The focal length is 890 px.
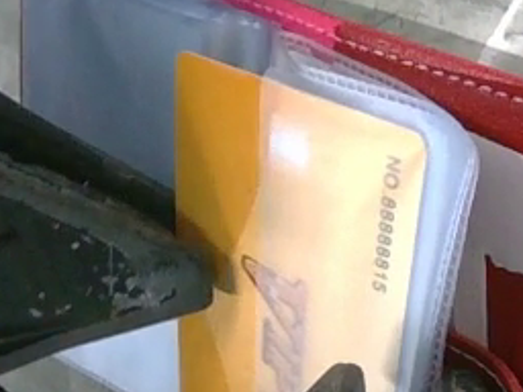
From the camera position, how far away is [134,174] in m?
0.182

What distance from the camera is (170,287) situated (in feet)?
0.539

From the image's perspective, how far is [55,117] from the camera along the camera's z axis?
0.709ft

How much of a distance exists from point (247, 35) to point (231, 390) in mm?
70

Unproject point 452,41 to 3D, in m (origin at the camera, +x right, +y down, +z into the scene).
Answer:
(0.031, -0.025, 0.143)

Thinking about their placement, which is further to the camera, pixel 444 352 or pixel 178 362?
pixel 178 362

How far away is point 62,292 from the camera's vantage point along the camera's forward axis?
0.533 ft

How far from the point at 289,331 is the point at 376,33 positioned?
0.056m

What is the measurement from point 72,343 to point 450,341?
0.220 feet

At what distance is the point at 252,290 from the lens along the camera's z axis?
17.1 centimetres

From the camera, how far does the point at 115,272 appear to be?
0.162 m

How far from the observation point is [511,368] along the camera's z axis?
0.141 metres

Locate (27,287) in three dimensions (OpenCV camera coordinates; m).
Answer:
(-0.039, 0.016, 0.162)

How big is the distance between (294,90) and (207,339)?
0.059m

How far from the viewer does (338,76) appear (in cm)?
15.0

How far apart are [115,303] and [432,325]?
58 millimetres

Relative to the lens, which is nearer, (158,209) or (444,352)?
(444,352)

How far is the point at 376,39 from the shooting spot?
0.151m

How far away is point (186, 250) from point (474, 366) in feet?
0.185

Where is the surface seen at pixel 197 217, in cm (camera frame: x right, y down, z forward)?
(-1.2, 0.4, 17.8)
